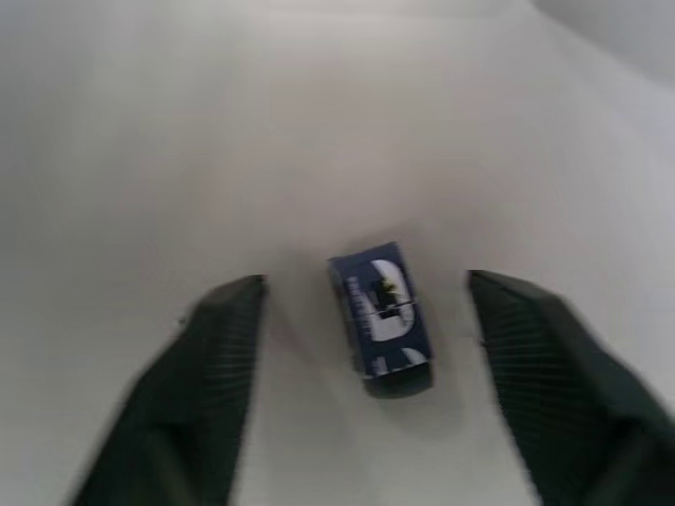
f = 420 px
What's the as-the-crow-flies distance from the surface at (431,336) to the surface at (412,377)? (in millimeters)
Around 16mm

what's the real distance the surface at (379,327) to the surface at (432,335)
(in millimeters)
Around 20mm

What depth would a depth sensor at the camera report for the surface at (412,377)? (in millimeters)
Around 92mm

